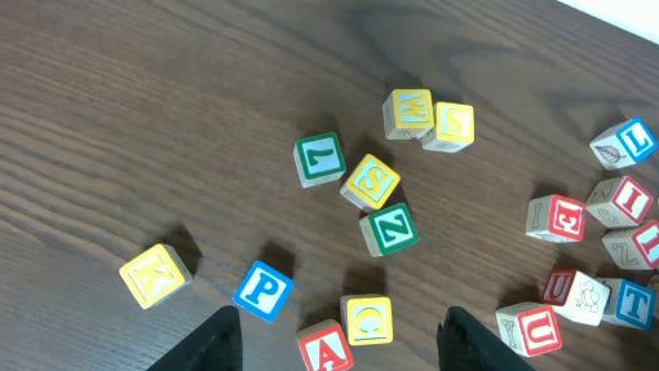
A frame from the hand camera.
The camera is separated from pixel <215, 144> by 12 in.
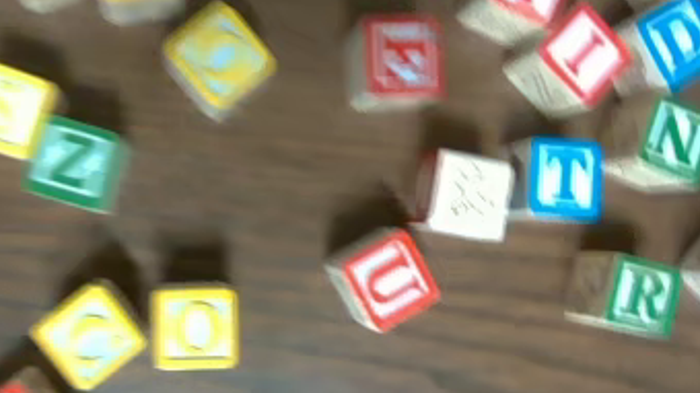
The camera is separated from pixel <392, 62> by 10 in.
